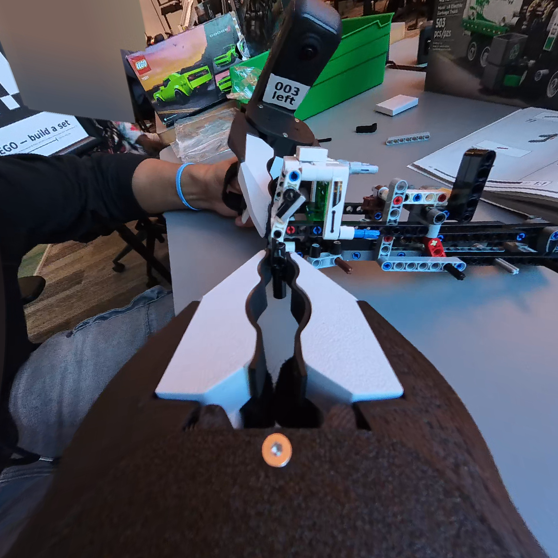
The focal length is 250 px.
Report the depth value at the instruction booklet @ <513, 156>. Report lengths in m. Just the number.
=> 0.264
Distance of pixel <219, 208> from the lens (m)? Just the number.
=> 0.339
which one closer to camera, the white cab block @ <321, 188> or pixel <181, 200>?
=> white cab block @ <321, 188>
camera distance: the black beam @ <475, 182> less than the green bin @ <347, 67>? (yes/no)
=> Yes
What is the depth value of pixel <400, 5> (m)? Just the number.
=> 3.502
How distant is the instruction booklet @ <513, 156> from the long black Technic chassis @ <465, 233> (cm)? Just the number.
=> 19.6
